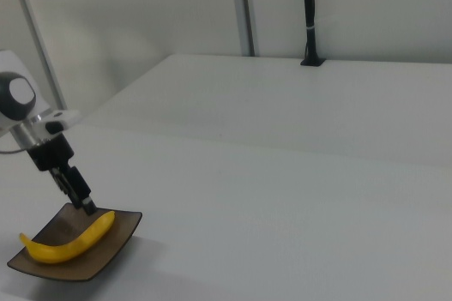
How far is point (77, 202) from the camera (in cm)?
110.8
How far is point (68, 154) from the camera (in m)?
1.018
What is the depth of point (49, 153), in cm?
99.4
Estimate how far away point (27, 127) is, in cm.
96.6
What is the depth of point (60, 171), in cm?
100.7
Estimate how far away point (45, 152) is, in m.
0.991
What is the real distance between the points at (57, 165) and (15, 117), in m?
0.146
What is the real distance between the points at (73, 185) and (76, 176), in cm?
1.9
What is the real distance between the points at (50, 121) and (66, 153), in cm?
7.9
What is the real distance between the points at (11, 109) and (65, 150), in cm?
15.9
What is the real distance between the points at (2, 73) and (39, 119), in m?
0.108
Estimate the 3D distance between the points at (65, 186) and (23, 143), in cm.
11.2
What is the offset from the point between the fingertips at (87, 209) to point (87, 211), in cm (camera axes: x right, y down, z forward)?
1.6, 0.0, -4.8
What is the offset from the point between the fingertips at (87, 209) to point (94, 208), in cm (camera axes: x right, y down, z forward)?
3.0, -0.5, -4.8
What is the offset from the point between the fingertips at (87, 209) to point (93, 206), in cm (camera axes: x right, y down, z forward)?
2.8, -1.1, -4.9
